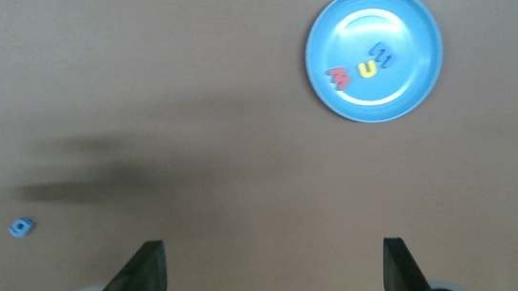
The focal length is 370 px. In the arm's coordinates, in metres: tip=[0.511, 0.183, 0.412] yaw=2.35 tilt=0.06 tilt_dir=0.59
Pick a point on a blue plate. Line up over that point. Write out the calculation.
Blue plate: pixel (375, 43)
Where the gripper would land: (293, 100)
Error right in the picture ≈ 0.124 m
Error up in the picture ≈ 0.086 m
Picture right, in the arm's axes = (cos(yaw), sin(yaw)) = (cos(2.35), sin(2.35)) = (-0.703, 0.711)
Picture up, in the arm's axes = (-sin(yaw), cos(yaw)) = (-0.711, -0.703)
Move = error right × picture right + error up × picture up = 0.124 × (-0.703, 0.711) + 0.086 × (-0.711, -0.703) = (-0.148, 0.028) m
Goal = tip + move = (0.511, 0.183) + (-0.148, 0.028) = (0.363, 0.211) m
Distance to move = √((-0.148)² + 0.028²) = 0.151 m
Lined up before moving (within 0.02 m)? 0.151 ≥ 0.02, so no
